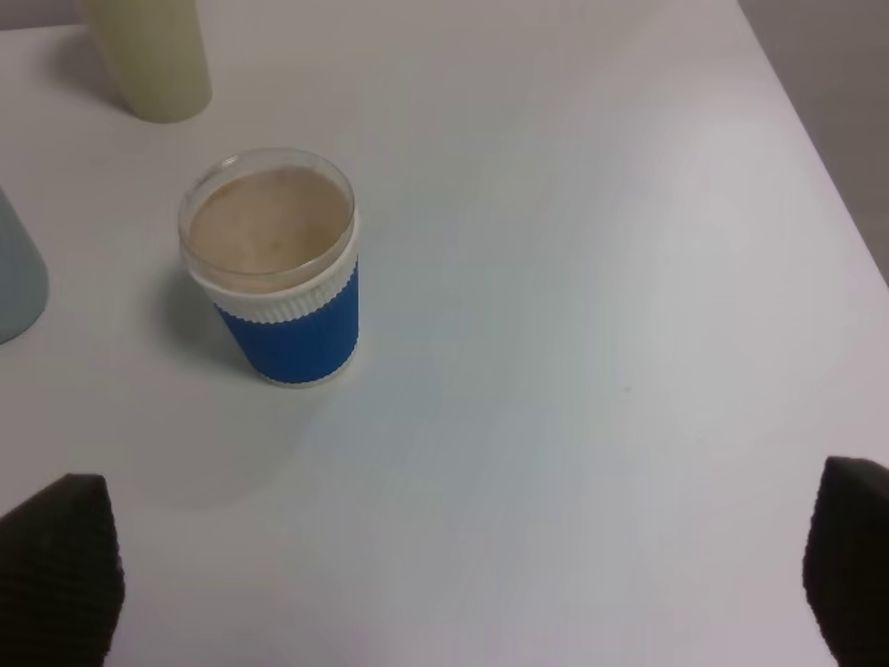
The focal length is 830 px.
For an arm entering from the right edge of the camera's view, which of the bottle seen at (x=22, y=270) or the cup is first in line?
the cup

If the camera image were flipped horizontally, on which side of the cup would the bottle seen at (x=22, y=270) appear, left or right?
right

